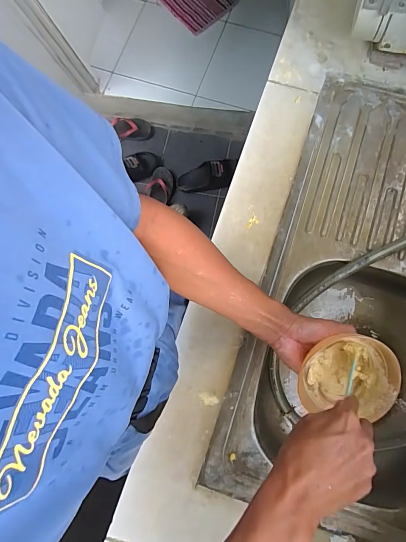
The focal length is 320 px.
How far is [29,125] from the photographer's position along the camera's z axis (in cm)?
22.2

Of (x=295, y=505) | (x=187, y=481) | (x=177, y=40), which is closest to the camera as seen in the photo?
(x=295, y=505)

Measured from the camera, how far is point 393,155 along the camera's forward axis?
0.526 m

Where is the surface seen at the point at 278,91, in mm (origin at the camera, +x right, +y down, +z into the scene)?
(152, -349, 576)

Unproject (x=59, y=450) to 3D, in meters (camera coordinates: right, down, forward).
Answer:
(-0.107, 0.140, 0.297)

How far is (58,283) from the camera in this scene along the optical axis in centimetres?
25.2

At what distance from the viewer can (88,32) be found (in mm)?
1573

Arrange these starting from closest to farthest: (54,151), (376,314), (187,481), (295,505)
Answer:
(54,151)
(295,505)
(187,481)
(376,314)

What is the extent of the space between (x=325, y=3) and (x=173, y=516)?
0.945 m

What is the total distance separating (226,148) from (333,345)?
4.159 ft

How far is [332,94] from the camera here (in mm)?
554

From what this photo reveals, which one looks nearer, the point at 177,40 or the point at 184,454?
the point at 184,454

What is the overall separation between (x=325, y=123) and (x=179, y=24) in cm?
135.7

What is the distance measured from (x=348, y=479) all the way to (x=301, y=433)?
5.4cm

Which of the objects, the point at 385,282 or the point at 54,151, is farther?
the point at 385,282

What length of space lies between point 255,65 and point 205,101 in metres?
0.297

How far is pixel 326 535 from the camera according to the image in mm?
468

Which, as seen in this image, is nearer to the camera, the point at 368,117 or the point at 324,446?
the point at 324,446

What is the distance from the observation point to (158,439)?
0.532 m

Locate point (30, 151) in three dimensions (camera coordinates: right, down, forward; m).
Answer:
(-0.105, -0.079, 0.226)

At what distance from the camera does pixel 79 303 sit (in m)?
0.271

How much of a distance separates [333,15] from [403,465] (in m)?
0.845

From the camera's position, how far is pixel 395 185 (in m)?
0.512
